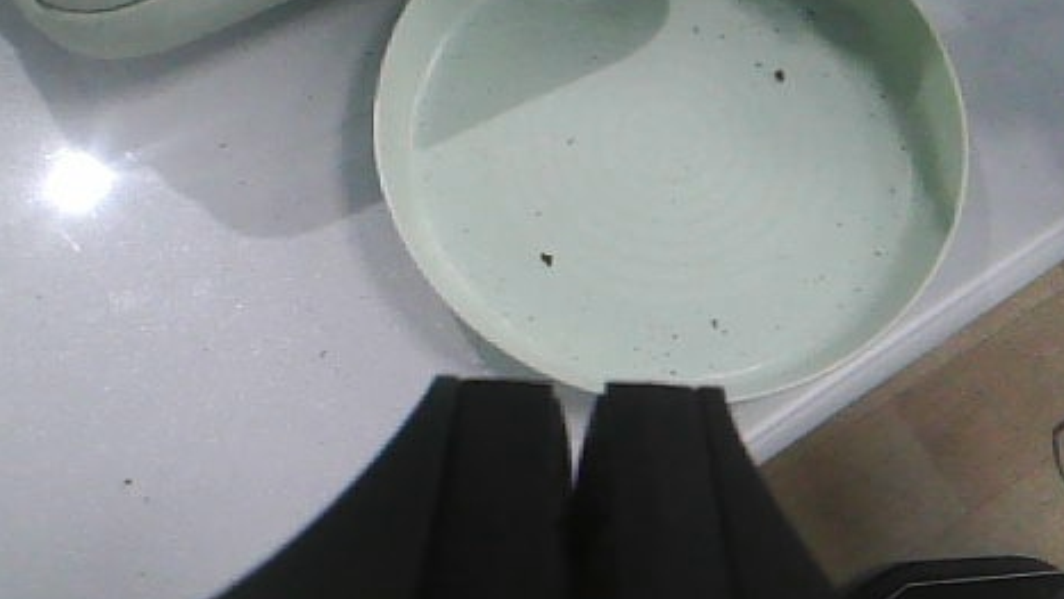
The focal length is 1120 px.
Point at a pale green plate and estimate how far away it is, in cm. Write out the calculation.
Position in the image: (670, 133)
Endpoints: (373, 116), (967, 154)
Size in the image = sqrt((967 - 373)^2 + (154 - 116)^2) = 595 px
Actual size: about 18.8 cm
Distance = focal length * actual size / size in the image = 1120 * 18.8 / 595 = 35.4 cm
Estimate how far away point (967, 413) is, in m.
1.106
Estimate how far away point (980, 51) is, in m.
0.394
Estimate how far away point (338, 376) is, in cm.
33.6
